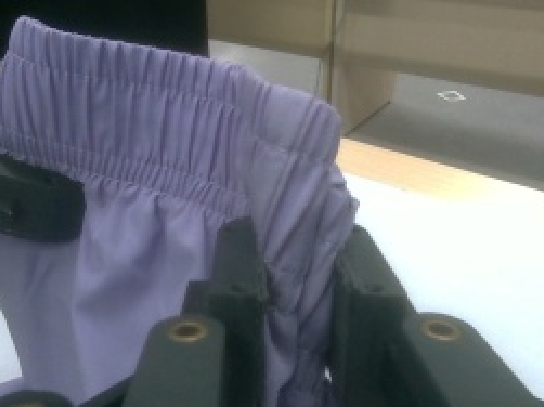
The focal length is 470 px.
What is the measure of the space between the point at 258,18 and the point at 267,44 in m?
0.101

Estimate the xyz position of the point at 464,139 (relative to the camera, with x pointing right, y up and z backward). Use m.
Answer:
(0.782, 0.258, -1.974)

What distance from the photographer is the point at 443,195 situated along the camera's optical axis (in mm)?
418

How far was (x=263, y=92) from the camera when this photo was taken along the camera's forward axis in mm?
93

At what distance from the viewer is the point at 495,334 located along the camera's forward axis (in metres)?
0.264

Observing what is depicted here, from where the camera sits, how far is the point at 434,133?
2.032 metres

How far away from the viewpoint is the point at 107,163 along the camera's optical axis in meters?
0.119

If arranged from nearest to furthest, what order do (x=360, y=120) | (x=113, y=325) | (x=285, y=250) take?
(x=285, y=250)
(x=113, y=325)
(x=360, y=120)

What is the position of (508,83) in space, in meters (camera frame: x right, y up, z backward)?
(0.712, 0.362, -1.478)

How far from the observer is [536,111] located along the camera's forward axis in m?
2.177

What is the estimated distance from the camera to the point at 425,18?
1505 mm

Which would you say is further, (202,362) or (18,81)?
(18,81)

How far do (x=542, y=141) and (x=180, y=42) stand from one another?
1476 mm

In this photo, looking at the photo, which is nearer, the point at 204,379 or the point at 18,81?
the point at 204,379

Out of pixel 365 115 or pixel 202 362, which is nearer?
pixel 202 362

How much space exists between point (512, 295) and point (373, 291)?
0.250 metres

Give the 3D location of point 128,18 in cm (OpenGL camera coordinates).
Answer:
(-37.0, 47.8, -121.7)

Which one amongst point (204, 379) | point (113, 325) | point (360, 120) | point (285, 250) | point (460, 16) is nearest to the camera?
point (204, 379)

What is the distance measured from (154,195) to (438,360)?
79mm

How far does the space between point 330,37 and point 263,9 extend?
295mm

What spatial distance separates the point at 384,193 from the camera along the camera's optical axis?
0.386 metres

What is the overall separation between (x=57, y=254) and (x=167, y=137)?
0.173 ft

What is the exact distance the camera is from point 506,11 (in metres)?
1.381
